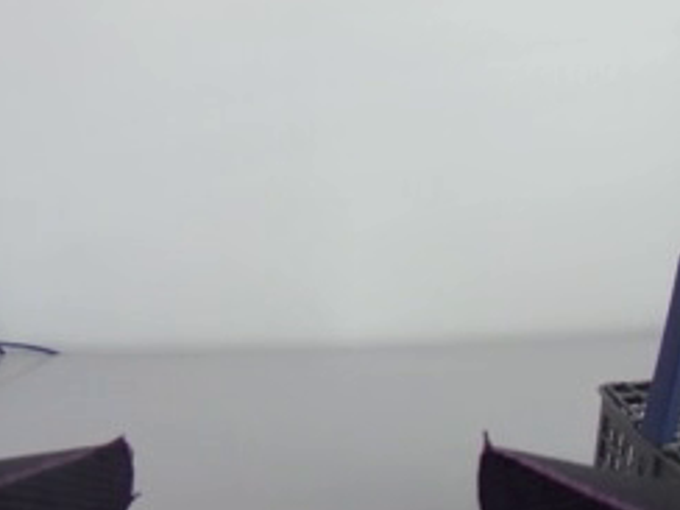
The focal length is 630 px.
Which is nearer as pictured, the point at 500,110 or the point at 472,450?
the point at 472,450

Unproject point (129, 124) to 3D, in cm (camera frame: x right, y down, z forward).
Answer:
(-26.3, -16.8, 75.5)

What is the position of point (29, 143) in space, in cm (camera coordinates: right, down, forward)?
(-40.5, -15.1, 75.0)

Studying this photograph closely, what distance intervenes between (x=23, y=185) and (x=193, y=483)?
0.504 m

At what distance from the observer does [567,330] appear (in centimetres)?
83.3

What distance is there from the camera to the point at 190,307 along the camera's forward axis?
0.797 meters

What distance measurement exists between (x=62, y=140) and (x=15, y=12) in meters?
0.194

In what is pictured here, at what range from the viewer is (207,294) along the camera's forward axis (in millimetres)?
796

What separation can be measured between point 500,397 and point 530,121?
14.34 inches

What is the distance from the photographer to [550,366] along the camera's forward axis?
716 mm

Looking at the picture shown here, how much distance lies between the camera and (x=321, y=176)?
78.1 centimetres

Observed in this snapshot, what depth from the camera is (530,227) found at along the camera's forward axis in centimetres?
80.6

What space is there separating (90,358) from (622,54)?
0.818 m

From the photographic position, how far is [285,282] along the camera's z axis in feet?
2.624

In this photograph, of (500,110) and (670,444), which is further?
(500,110)

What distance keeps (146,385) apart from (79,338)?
18.3 centimetres

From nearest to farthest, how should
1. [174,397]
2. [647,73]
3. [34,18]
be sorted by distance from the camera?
[174,397] < [34,18] < [647,73]

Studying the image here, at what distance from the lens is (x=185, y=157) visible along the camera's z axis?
76.6 centimetres

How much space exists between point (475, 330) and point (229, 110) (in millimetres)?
426

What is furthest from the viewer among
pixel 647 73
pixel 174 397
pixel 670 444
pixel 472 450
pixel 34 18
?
pixel 647 73

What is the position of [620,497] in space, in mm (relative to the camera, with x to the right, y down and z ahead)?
(31, 26, 61)

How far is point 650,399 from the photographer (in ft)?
0.875

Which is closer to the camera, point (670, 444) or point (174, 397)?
point (670, 444)
